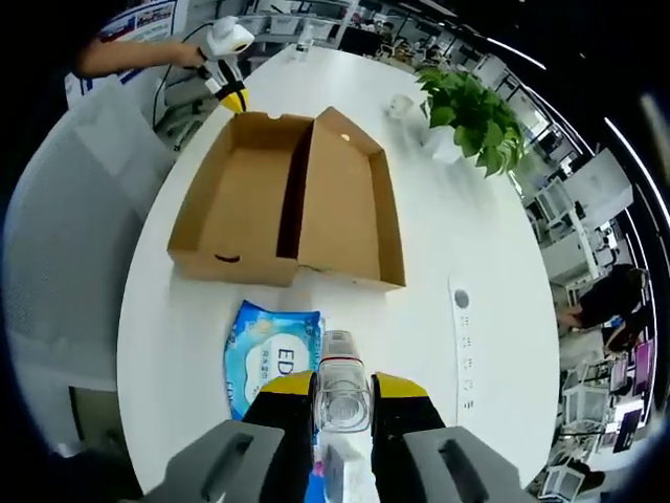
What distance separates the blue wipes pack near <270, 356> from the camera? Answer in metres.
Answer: 0.230m
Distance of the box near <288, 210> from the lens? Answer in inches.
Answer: 13.5in
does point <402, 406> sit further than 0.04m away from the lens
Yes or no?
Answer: yes
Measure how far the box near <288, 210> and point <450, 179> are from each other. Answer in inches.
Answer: 18.7in
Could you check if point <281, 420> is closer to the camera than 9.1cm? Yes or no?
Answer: yes
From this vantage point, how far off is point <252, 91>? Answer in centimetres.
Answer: 46.6cm
